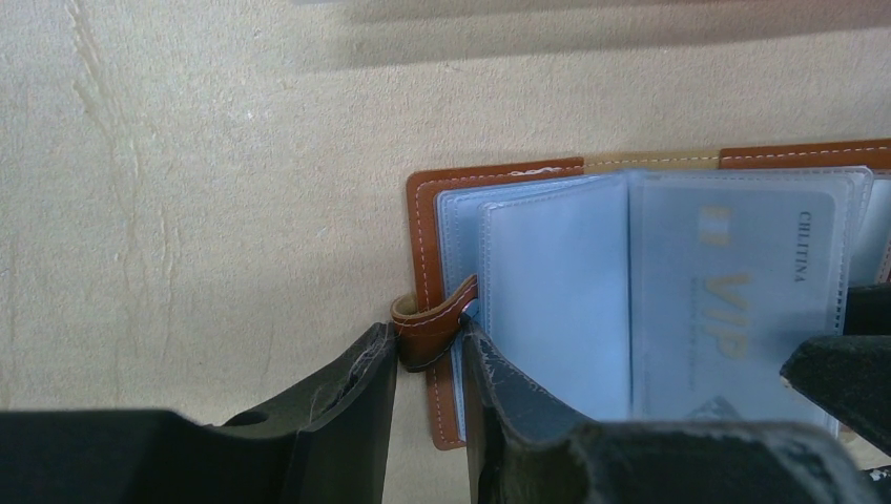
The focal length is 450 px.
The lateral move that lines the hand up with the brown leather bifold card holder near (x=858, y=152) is 154 millimetres right.
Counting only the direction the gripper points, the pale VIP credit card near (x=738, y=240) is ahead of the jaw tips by 9 millimetres.
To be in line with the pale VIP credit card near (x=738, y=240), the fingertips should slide 90 millimetres right.
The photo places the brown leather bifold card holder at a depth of 161 millimetres.
